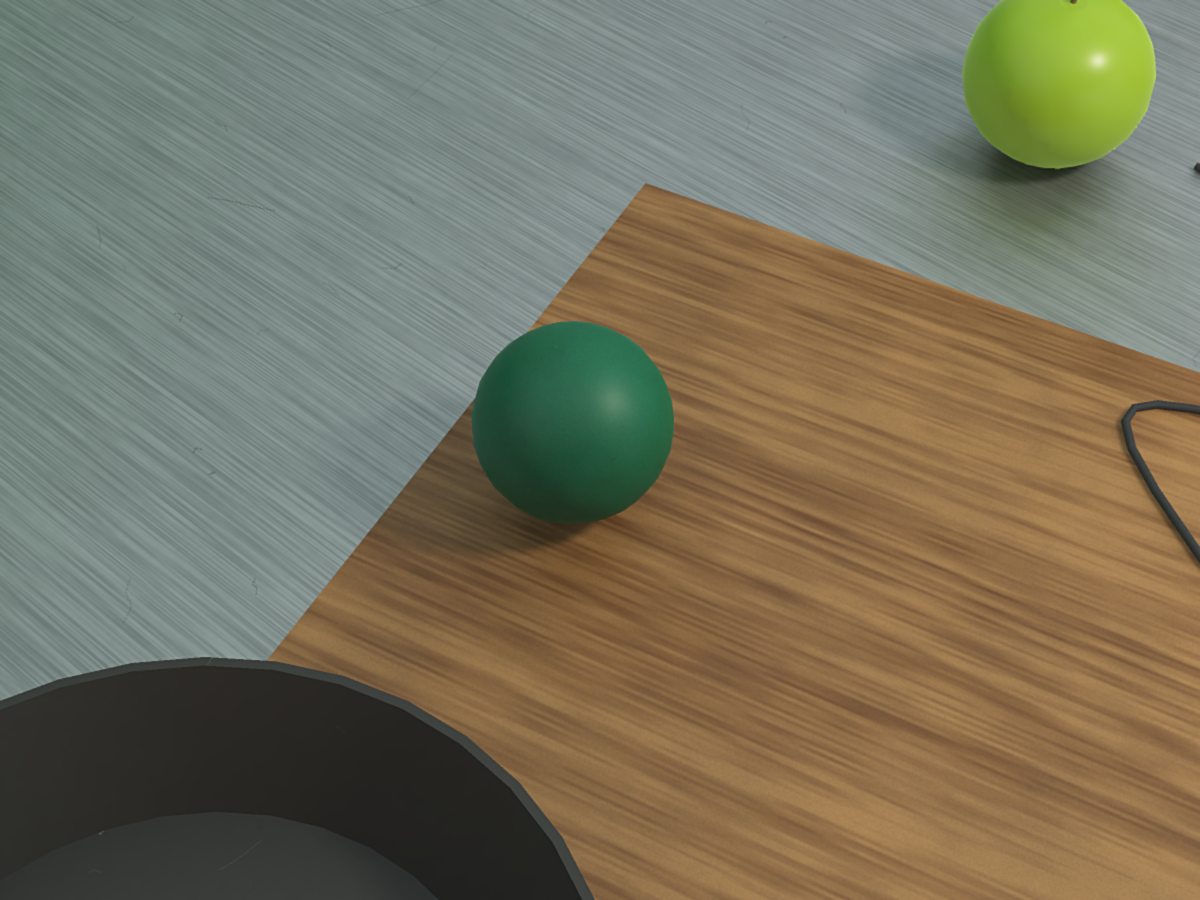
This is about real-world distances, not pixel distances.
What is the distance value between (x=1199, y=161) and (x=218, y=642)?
17.02 inches

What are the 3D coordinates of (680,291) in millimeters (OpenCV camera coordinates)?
(30, -60, 699)

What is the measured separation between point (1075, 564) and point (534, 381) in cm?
18.9

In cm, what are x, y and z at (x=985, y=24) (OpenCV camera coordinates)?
(15.0, -16.5, 71.8)

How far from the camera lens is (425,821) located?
527 millimetres

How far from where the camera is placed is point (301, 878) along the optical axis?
1.750ft

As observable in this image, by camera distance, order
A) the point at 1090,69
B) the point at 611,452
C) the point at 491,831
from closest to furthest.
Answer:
the point at 491,831
the point at 611,452
the point at 1090,69

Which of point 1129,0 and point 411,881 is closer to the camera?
point 411,881

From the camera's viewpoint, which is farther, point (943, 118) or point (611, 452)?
point (943, 118)

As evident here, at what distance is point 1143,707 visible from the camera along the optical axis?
22.58 inches

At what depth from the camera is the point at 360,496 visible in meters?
0.634

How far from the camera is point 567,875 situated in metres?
0.488

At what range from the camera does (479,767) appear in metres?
0.512

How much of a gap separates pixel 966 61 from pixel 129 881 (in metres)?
0.438

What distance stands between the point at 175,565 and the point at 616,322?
0.608ft

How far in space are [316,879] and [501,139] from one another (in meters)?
0.341

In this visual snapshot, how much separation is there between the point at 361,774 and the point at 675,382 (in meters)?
0.202

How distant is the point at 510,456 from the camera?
58.5 cm

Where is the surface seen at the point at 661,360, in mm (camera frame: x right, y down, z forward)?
(22, -33, 675)

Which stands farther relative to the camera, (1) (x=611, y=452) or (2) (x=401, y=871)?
(1) (x=611, y=452)

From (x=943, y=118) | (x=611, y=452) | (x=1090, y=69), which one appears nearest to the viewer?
(x=611, y=452)

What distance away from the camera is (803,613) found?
599 mm

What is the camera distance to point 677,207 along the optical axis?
28.74 inches
